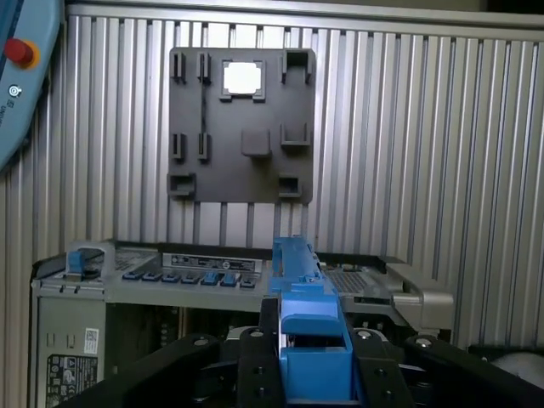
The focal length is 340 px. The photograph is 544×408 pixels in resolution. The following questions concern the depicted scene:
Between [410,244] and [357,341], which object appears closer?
[357,341]

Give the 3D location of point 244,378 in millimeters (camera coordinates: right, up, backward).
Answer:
(-7, -45, -88)

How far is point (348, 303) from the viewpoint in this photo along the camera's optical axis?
1.118ft

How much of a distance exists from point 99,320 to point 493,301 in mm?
534

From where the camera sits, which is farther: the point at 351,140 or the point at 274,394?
the point at 351,140

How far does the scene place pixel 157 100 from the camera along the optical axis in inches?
18.95

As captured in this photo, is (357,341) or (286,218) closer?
(357,341)

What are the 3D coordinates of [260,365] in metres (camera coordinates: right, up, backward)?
(-0.003, -0.044, -0.094)

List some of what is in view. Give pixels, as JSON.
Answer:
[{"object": "disk", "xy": [303, 281]}]

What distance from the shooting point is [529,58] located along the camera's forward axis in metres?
0.489

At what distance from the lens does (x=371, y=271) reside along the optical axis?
1.478 feet

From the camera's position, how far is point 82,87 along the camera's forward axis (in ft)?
1.575

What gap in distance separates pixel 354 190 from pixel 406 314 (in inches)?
8.15

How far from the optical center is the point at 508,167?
492 mm

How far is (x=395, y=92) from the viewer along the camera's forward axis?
49.1cm

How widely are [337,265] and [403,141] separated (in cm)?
20.5

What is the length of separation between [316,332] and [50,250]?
505 millimetres

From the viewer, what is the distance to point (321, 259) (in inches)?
18.83
